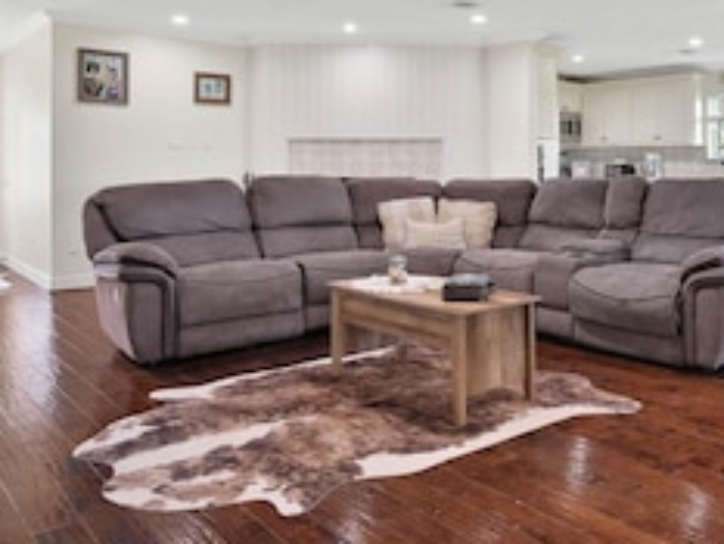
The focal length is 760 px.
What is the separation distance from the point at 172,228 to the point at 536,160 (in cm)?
381

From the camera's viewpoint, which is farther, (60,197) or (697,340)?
(60,197)

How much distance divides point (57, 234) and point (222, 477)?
16.5ft

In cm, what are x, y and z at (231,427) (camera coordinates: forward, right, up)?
(339, -46, -60)

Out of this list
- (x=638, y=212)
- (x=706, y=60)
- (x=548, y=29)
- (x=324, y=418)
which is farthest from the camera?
(x=706, y=60)

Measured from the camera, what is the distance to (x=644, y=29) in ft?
20.6

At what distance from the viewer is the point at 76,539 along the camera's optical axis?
2.55 meters

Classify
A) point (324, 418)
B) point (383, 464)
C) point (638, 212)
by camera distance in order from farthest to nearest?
point (638, 212), point (324, 418), point (383, 464)

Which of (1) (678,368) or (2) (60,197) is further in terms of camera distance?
(2) (60,197)

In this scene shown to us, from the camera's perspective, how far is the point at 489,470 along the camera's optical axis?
2.74 meters

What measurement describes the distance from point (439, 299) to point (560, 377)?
0.82m

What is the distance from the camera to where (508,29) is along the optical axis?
6.72m

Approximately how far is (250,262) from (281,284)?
275 mm

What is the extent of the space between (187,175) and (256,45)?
58.0 inches

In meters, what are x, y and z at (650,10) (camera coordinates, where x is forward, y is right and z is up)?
(5.54, 2.31, 2.09)

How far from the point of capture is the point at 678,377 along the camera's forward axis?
3685 mm

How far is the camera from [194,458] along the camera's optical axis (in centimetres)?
308

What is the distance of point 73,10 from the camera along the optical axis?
6.75m

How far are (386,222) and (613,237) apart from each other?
5.64 feet

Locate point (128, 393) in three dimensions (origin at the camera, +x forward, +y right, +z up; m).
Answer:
(4.03, -1.01, -0.53)

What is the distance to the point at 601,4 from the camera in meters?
5.48

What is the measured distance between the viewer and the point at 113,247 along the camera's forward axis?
471 cm

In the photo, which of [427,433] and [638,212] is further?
[638,212]
